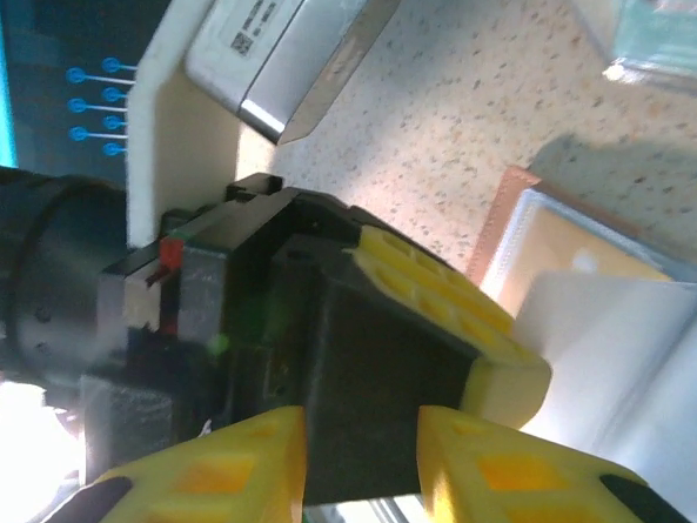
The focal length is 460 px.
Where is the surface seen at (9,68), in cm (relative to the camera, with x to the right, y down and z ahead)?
(-38.8, -22.1, 52.5)

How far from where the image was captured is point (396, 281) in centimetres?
11.0

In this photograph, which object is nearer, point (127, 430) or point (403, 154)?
point (127, 430)

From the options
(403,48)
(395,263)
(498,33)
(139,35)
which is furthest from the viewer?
(139,35)

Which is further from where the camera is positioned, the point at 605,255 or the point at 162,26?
the point at 605,255

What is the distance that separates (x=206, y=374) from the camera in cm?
9.0

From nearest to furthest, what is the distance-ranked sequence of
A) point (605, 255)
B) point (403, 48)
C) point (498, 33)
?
point (605, 255) → point (498, 33) → point (403, 48)

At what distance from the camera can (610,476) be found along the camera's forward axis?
0.062 metres

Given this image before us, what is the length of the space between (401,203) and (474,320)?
0.148 m

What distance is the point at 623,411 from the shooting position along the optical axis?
0.150 metres

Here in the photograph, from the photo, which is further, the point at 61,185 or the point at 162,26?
the point at 61,185

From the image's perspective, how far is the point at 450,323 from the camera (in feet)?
0.338

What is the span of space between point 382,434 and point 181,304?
0.050 m

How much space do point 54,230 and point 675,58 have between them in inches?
7.14

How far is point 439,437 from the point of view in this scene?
0.246ft

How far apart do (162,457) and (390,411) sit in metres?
0.047

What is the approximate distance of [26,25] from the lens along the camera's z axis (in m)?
0.512

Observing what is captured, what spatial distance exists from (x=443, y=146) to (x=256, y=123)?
0.151 metres

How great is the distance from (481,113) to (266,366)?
0.158m

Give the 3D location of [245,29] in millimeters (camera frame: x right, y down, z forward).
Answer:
(-20, -44, 86)

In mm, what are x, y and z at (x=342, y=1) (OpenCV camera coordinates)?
(-1, -48, 84)

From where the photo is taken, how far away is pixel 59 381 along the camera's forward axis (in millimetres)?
118

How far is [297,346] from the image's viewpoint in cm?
10.0
